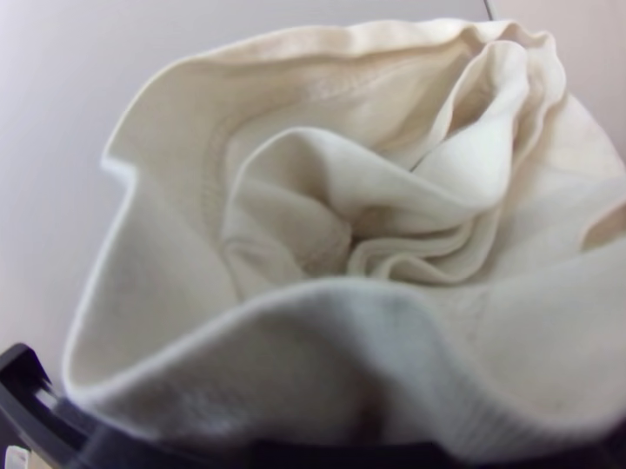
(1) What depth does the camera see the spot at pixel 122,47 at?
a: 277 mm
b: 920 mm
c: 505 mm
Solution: a: 277 mm
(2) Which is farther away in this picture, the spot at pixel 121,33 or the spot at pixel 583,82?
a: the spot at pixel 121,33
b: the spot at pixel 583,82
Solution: b: the spot at pixel 583,82
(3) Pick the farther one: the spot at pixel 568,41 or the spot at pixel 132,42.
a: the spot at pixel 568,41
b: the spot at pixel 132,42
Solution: a: the spot at pixel 568,41
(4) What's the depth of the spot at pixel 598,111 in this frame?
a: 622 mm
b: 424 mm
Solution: b: 424 mm
